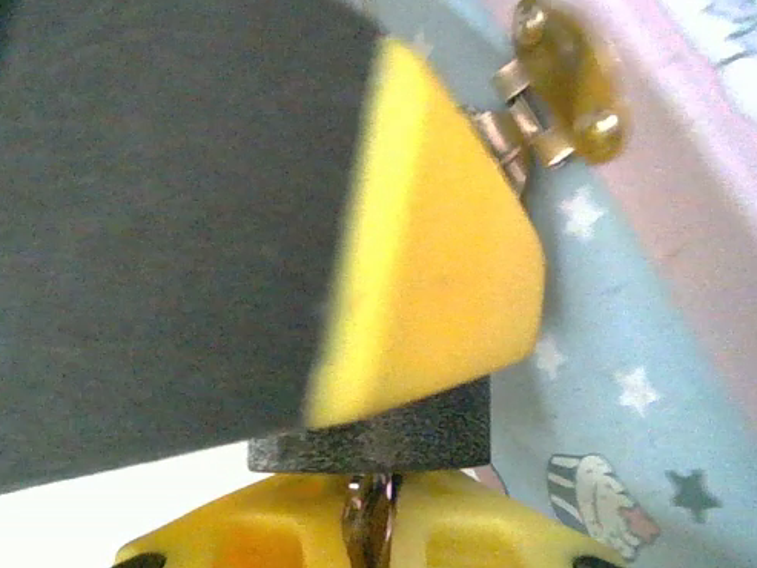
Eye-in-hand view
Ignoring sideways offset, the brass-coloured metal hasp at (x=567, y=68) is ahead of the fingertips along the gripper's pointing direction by 1 cm.
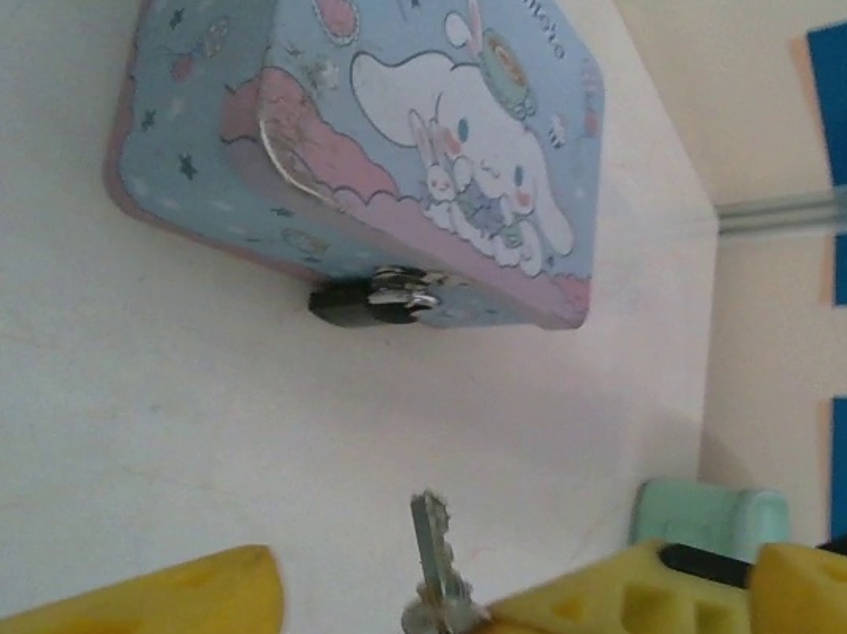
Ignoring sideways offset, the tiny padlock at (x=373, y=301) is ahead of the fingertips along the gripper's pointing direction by 14 cm.
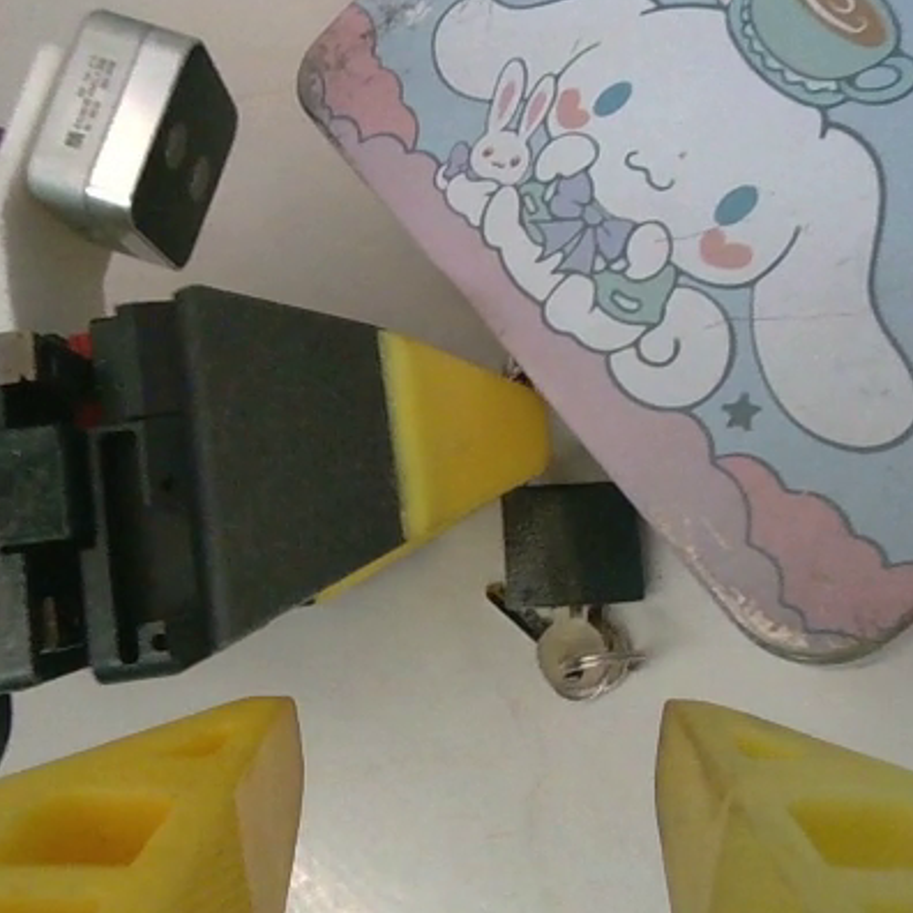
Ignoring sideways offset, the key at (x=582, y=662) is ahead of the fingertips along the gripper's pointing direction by 9 cm.
